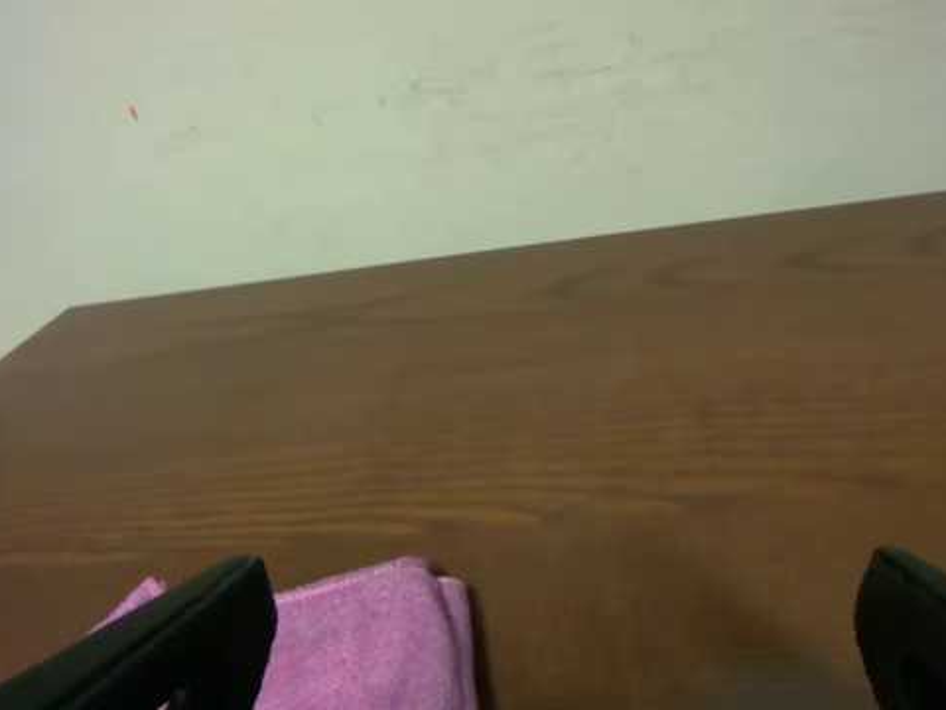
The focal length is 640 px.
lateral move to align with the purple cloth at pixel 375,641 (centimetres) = left by 6.7
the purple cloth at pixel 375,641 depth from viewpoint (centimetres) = 24.1
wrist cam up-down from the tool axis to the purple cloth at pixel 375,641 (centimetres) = down by 13.1
